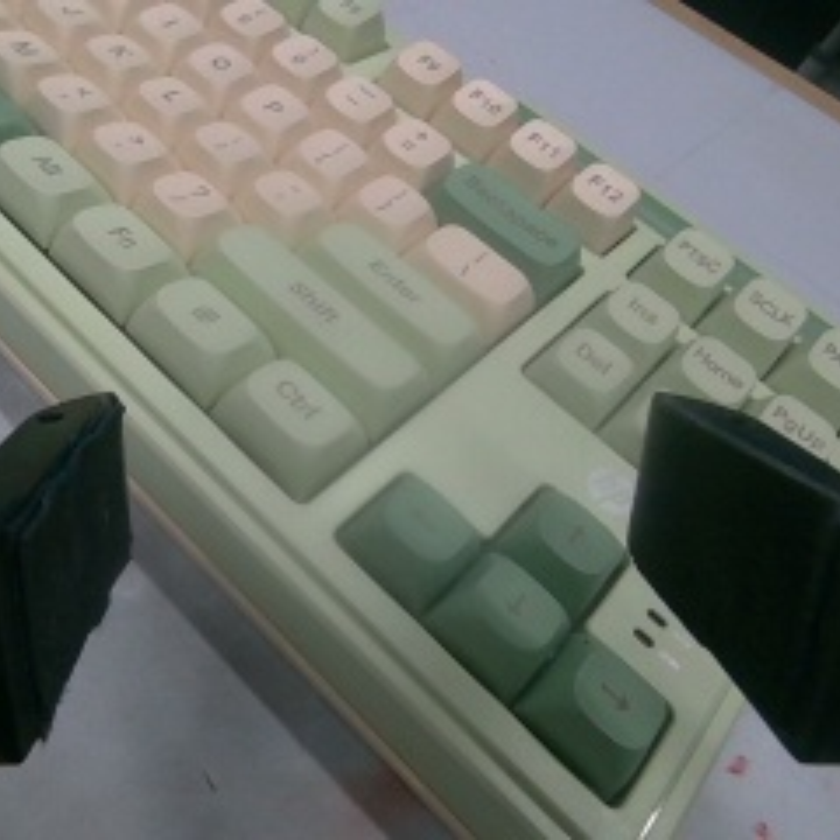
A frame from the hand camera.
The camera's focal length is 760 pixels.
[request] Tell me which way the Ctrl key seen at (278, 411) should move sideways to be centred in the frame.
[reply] right
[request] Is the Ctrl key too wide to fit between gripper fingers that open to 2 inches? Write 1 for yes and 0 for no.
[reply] 0
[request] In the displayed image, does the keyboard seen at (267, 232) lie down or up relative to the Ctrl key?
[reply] up
